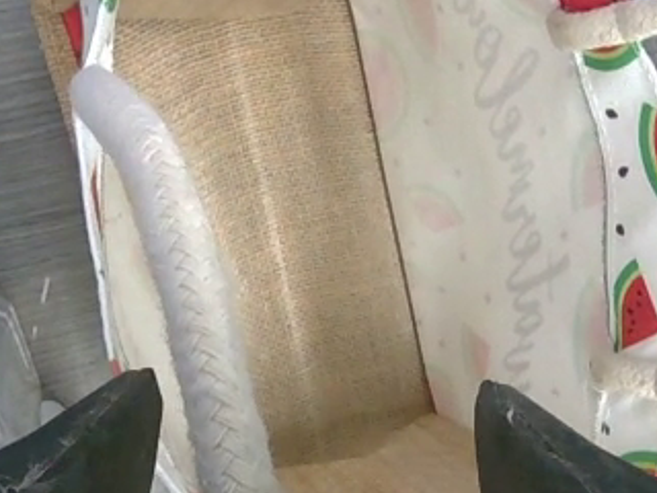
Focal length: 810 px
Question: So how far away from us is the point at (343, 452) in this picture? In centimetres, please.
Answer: Approximately 34.3 cm

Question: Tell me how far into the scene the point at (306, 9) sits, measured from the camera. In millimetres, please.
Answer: Approximately 346 mm

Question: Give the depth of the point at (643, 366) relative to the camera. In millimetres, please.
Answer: Approximately 246 mm

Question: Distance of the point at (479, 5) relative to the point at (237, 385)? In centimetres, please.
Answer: Approximately 21.2 cm

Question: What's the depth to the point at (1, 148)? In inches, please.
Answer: Approximately 12.2 in

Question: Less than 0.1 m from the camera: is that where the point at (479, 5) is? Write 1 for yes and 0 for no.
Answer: 0

